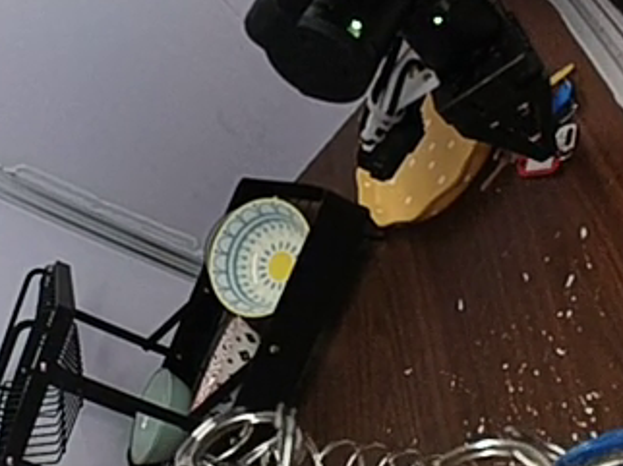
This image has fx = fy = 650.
The difference in camera distance, the spot at pixel (130,157) minus the spot at pixel (571,153), is 48.5 cm.
The depth of the spot at pixel (316,58) is 30.8 cm.
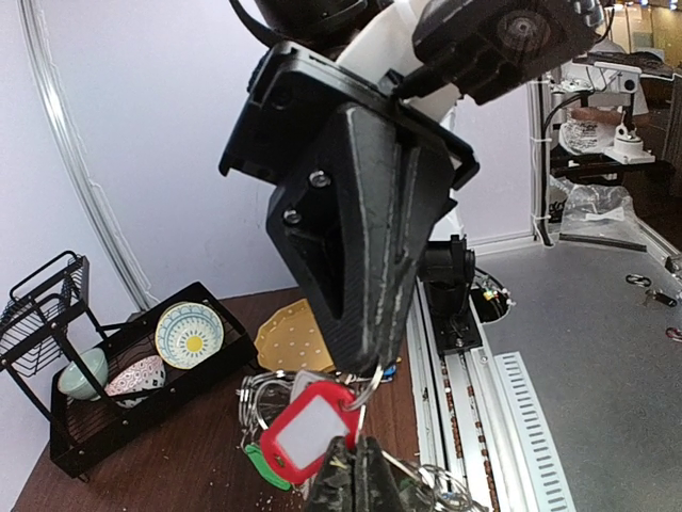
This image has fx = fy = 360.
The depth of the spot at pixel (524,468) is 32.8 cm.
